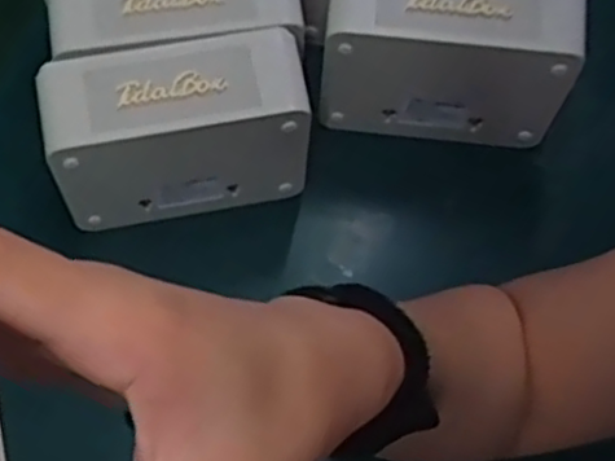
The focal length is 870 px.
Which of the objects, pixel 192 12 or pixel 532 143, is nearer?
pixel 192 12

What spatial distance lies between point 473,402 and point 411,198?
7.98 inches

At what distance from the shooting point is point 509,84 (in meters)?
0.493

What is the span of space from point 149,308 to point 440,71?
336 mm

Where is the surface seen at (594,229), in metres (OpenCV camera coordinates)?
(0.174, 0.000, 0.543)

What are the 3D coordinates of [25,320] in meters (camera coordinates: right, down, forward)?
(-0.055, 0.018, 0.168)

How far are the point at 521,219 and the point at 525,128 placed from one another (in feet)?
0.184

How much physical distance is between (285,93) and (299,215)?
113mm

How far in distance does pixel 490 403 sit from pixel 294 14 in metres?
0.227

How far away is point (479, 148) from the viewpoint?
550 mm

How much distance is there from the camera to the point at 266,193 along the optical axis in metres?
0.519

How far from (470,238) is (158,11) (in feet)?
0.774

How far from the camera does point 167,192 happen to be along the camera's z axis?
49.2 centimetres

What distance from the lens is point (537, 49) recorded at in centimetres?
46.3

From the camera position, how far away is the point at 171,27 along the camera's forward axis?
1.499 feet

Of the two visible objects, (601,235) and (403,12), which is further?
(601,235)

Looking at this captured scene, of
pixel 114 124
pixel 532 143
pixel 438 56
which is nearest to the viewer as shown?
pixel 114 124

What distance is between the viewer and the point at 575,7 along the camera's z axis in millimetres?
476

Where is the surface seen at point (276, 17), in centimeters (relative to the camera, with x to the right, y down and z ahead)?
(-1.7, -11.3, 46.4)

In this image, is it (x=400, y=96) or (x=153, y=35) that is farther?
(x=400, y=96)

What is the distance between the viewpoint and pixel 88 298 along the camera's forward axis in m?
0.175

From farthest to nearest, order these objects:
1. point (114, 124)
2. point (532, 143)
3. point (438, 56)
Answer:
point (532, 143) → point (438, 56) → point (114, 124)

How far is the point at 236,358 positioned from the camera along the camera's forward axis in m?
0.201
